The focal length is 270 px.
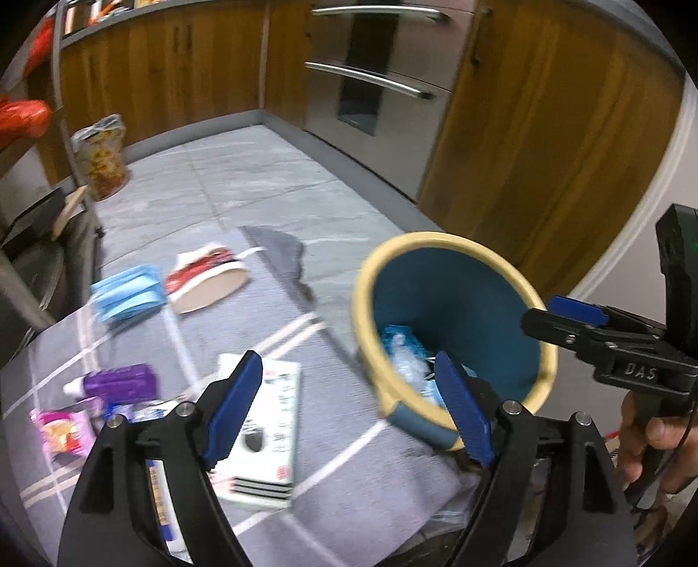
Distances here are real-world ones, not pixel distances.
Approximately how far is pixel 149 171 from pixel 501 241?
4.227 ft

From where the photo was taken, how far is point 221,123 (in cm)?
109.5

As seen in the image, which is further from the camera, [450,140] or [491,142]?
[450,140]

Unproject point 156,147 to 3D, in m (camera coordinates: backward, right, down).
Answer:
(-0.940, -0.931, -0.667)

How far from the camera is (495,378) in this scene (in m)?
0.35

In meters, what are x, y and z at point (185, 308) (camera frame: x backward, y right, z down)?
(-0.244, -0.171, 0.026)

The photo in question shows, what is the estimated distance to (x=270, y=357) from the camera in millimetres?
240

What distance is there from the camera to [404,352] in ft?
1.28

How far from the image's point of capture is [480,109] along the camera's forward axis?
16.26 inches

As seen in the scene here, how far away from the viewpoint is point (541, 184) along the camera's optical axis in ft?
1.26

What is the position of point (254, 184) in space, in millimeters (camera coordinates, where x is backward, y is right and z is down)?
(-835, -320, -339)

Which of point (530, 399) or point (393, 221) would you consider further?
point (393, 221)

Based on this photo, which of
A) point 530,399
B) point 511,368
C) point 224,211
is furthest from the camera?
point 224,211

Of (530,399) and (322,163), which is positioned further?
(322,163)

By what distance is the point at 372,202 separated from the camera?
2.708ft

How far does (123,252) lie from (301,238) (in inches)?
21.02

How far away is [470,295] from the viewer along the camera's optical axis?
1.262 ft

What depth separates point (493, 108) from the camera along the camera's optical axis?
38.9 centimetres

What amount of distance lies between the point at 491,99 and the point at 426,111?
172 millimetres

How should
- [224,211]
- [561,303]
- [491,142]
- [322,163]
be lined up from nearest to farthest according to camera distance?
[561,303], [491,142], [224,211], [322,163]

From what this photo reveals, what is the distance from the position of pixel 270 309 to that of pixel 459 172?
1.632 ft

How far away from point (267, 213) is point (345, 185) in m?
0.30

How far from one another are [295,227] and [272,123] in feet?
2.63
